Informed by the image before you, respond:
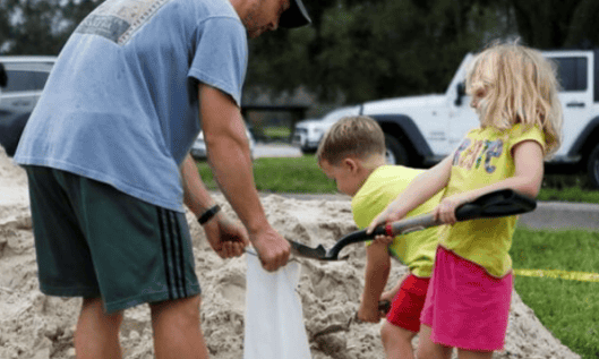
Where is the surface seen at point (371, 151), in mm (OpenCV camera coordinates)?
(263, -102, 3651)

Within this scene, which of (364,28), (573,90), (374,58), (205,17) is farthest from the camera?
(374,58)

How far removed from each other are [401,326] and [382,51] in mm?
40122

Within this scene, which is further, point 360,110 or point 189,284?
point 360,110

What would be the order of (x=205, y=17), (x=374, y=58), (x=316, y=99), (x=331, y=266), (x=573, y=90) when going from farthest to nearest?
(x=316, y=99), (x=374, y=58), (x=573, y=90), (x=331, y=266), (x=205, y=17)

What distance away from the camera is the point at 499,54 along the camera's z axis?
314 cm

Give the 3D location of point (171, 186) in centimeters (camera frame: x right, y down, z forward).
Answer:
(-37, 2, 287)

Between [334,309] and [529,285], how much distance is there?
262cm

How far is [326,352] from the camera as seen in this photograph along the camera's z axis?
4095mm

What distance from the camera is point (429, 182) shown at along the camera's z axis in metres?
3.29

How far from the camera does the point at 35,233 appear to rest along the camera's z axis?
3.03 metres

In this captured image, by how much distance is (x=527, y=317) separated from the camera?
4.72 m

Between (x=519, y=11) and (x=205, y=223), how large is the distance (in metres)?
15.5

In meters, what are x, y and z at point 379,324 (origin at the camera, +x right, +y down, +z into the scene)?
(0.36, 0.64, 4.42)

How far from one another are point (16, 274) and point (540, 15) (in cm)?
1466

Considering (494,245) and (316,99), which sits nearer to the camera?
(494,245)

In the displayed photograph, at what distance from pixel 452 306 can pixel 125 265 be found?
3.32 feet

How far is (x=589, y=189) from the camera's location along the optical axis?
45.1 feet

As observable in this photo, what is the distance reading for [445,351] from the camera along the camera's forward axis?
328 centimetres

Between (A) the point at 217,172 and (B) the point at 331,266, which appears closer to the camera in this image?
(A) the point at 217,172

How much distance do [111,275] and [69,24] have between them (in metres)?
44.0

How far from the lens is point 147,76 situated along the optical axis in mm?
2890

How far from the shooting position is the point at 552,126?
309cm
